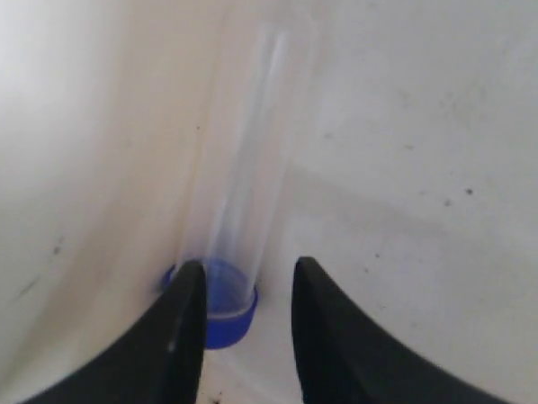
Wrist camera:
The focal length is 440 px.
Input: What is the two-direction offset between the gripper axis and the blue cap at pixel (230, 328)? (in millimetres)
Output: left by 6 millimetres, then down by 36 millimetres
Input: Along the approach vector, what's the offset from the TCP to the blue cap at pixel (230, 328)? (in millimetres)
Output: 29 millimetres
